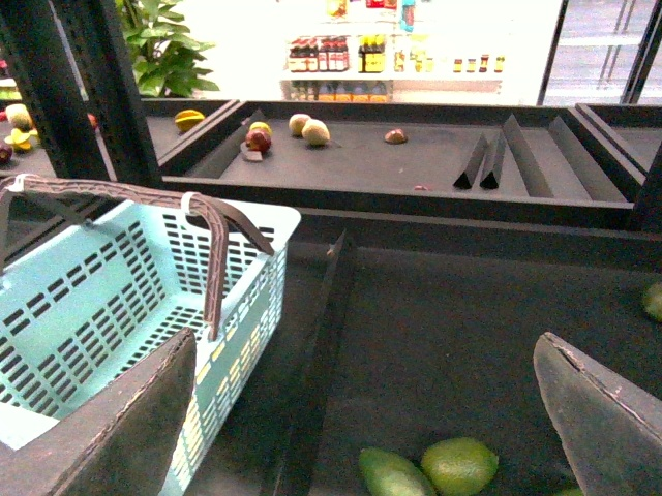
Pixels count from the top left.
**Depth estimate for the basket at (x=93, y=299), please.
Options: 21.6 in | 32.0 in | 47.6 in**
21.6 in

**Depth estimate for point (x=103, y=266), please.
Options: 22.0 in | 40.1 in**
22.0 in

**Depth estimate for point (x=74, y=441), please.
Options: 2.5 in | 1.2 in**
2.5 in

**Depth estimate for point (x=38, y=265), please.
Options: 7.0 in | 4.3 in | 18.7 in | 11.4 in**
18.7 in

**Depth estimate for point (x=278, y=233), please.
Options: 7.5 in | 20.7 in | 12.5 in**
20.7 in

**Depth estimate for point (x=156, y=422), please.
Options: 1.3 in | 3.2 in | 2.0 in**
3.2 in

